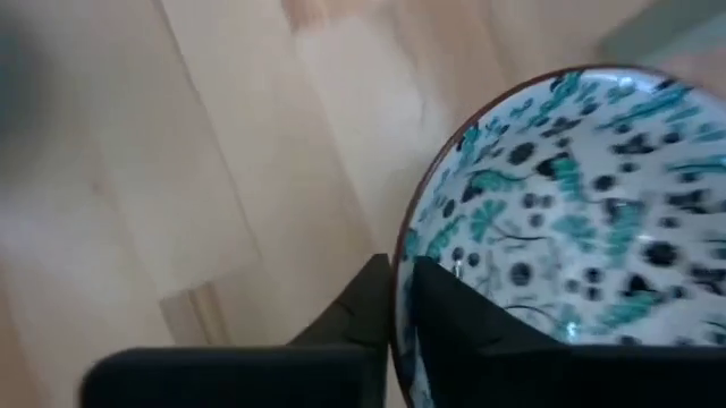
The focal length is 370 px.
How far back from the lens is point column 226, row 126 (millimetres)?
Close to 141 mm.
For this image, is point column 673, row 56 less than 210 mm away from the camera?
yes
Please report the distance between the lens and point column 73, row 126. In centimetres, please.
About 14.0 cm from the camera.
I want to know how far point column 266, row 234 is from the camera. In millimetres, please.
Its depth is about 141 mm.
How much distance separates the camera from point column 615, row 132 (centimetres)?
Roughly 10.5 cm.
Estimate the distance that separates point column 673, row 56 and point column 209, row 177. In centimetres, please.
Somewhere around 18.9 cm.
